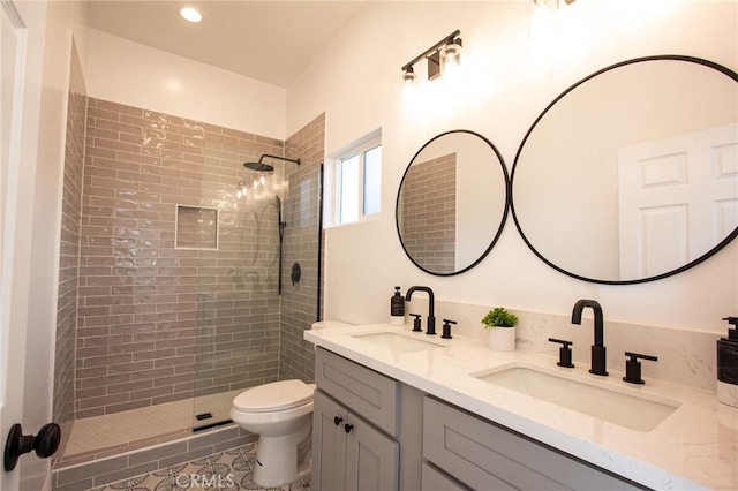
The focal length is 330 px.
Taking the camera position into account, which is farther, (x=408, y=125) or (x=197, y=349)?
(x=197, y=349)

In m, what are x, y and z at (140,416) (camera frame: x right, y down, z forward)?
(-1.72, 1.29, 2.52)

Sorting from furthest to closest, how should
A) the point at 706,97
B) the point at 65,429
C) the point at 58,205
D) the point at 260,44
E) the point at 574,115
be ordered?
the point at 260,44 > the point at 65,429 > the point at 58,205 > the point at 574,115 > the point at 706,97

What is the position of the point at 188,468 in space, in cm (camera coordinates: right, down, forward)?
(-114, 141, 211)

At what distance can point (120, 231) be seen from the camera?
263cm

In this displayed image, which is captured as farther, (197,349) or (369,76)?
(197,349)

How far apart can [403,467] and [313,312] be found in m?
1.74

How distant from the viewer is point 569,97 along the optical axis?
1182 mm

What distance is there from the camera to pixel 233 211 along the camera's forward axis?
2801 millimetres

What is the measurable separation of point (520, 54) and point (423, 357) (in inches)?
49.0

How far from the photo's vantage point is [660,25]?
994 millimetres

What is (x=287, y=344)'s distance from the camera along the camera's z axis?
9.66ft

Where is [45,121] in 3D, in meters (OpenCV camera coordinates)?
(-0.85, -0.33, 0.88)

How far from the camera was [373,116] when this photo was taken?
213 centimetres

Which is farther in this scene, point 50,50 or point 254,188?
point 254,188

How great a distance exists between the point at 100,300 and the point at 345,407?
2336mm

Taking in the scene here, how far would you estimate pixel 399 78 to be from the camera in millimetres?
1935

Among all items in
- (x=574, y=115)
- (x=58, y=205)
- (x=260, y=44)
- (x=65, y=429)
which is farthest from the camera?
(x=260, y=44)

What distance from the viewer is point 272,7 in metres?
2.26

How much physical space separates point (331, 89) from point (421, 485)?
2.56m

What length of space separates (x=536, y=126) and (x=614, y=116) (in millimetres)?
254

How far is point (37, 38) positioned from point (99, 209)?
7.72 ft

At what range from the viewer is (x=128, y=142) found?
2.69 metres
